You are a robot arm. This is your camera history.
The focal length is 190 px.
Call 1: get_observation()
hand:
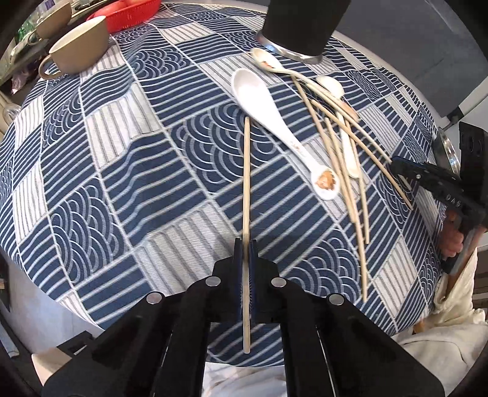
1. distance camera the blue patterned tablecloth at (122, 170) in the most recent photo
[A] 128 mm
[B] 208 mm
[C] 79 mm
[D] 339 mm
A
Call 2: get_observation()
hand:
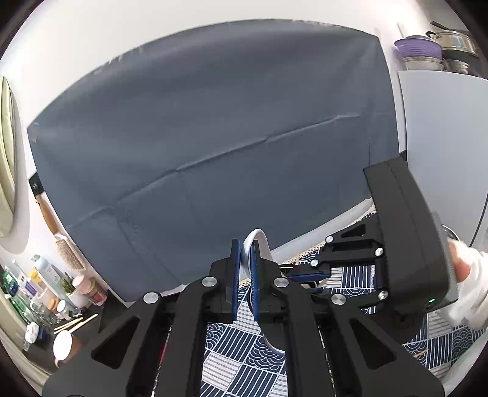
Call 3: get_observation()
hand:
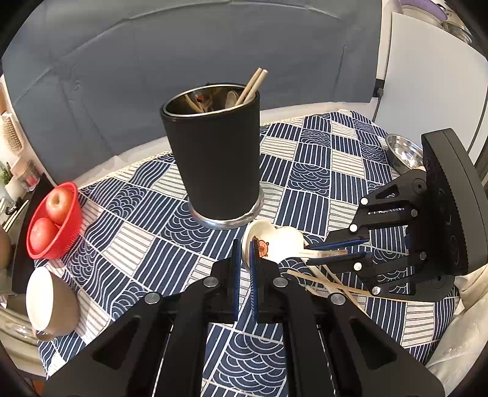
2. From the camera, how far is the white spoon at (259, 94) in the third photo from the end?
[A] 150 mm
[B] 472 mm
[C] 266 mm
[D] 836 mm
A
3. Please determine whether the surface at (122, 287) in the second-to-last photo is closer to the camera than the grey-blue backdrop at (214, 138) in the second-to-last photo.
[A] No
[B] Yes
A
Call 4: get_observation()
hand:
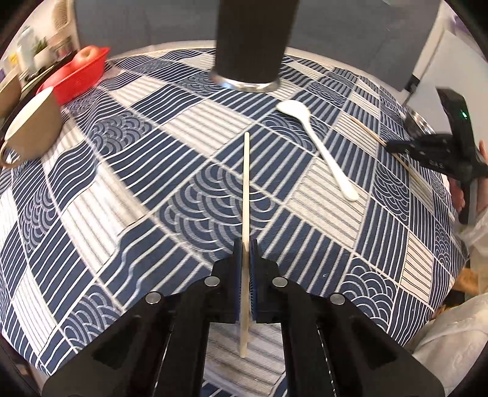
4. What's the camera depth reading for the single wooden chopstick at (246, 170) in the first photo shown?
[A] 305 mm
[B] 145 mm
B
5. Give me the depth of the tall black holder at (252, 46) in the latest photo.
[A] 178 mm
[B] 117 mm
A
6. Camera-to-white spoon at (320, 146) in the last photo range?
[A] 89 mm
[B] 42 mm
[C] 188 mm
C
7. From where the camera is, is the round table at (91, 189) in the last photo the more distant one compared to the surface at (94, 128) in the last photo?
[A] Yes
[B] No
B
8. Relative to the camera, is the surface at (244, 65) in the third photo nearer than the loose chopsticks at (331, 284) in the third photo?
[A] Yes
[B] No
B
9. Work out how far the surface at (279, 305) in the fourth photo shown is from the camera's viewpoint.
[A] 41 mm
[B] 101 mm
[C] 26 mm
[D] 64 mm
D
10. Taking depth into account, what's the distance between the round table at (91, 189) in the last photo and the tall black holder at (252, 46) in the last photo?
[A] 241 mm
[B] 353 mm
A
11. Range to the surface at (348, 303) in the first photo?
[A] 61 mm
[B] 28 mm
A
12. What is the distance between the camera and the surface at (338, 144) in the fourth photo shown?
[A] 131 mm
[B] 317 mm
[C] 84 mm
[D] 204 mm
D
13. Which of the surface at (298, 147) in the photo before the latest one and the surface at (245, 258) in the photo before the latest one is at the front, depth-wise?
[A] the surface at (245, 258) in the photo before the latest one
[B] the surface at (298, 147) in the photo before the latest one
A
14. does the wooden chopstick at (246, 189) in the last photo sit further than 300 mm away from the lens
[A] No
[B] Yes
A
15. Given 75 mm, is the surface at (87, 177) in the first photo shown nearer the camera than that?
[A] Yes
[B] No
B
